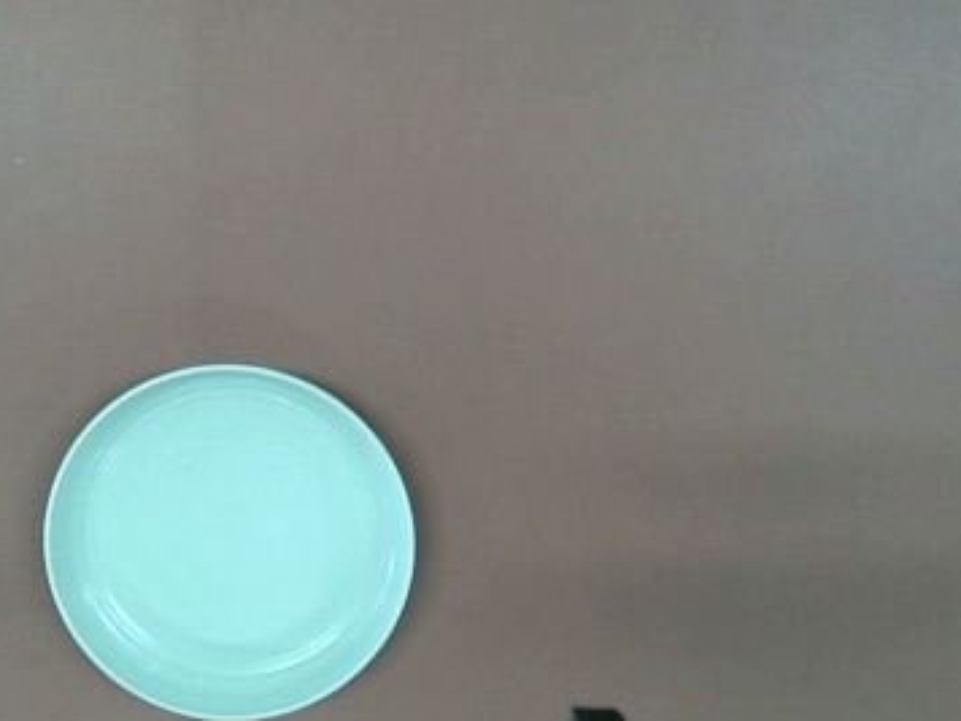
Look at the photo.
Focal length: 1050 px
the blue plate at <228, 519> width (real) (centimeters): 19.8
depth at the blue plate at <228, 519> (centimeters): 57.7
